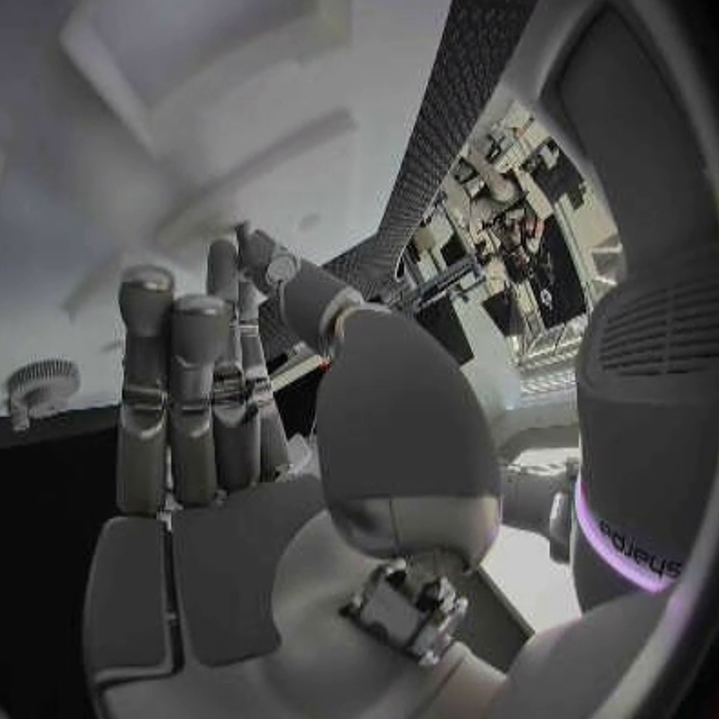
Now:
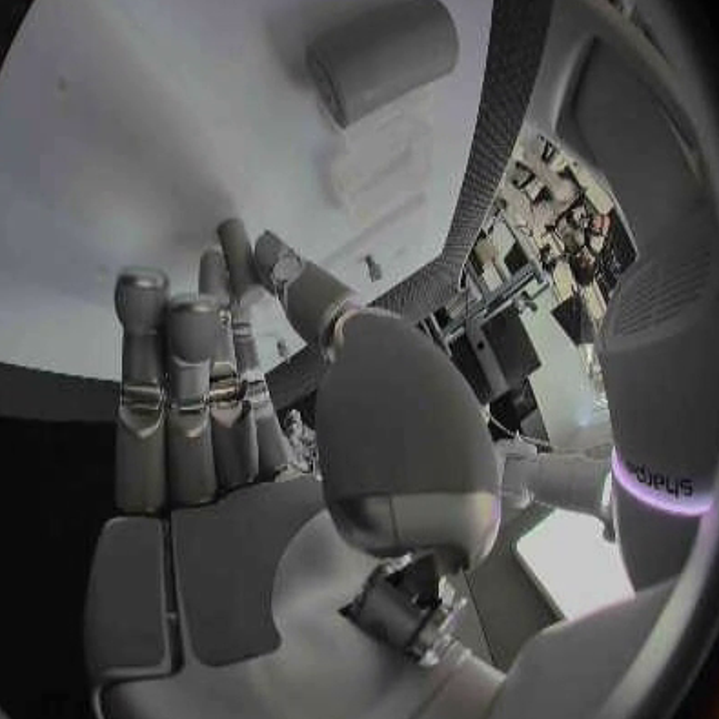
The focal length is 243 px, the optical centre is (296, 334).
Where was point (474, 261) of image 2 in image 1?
[411, 250]
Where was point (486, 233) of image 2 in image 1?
[425, 223]
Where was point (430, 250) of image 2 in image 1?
[360, 231]
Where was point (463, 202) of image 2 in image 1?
[413, 160]
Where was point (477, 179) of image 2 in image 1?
[438, 126]
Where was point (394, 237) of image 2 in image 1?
[293, 194]
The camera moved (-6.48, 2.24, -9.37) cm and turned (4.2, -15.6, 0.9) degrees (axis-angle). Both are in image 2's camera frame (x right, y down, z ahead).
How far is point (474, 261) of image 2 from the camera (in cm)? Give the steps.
Match in image 1: (411, 250)
Lens distortion: too large to triangulate
Depth ≈ 107.6 cm
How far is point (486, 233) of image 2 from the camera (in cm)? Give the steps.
Match in image 1: (425, 223)
Lens distortion: too large to triangulate
Depth ≈ 106.4 cm
